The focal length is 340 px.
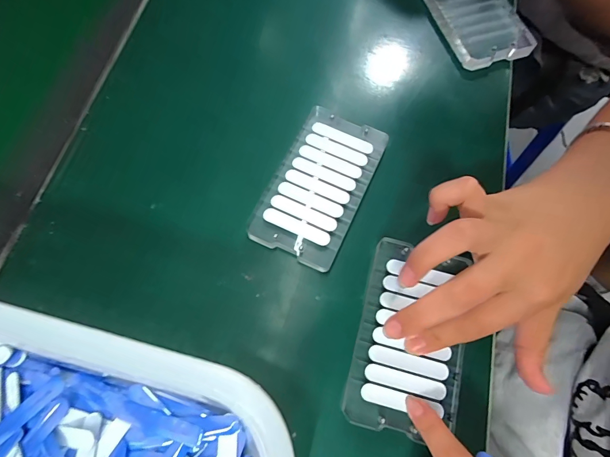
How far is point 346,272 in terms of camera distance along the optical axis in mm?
249

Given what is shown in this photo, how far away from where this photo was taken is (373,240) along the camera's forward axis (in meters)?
0.26

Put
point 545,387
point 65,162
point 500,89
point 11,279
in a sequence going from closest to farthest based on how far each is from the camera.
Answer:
point 545,387, point 11,279, point 65,162, point 500,89

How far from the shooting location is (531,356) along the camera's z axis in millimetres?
201

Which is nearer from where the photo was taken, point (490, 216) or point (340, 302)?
point (490, 216)

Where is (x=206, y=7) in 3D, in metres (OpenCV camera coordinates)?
(-0.097, -0.218, 0.342)

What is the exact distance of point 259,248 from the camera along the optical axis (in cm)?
25.4

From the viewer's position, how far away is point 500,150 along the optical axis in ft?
0.97

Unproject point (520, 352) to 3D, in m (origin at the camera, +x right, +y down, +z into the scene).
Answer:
(0.134, 0.077, 0.206)

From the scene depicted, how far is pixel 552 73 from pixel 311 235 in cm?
52.7

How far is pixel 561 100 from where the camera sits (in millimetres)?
543

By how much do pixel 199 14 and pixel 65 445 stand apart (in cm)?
36.4

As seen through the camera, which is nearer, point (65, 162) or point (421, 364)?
point (421, 364)

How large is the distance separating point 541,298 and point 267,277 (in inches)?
6.66

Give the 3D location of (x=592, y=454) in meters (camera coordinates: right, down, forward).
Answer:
(0.202, 0.159, 0.229)

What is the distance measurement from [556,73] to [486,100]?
33.1 centimetres

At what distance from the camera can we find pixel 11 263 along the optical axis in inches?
9.59

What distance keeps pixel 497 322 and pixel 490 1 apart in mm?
307

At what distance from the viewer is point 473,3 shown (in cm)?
32.7

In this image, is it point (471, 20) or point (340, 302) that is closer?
point (340, 302)

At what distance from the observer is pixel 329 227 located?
0.25m

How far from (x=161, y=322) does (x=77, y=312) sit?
5.8 cm

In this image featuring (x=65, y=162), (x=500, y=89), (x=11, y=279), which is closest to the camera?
(x=11, y=279)
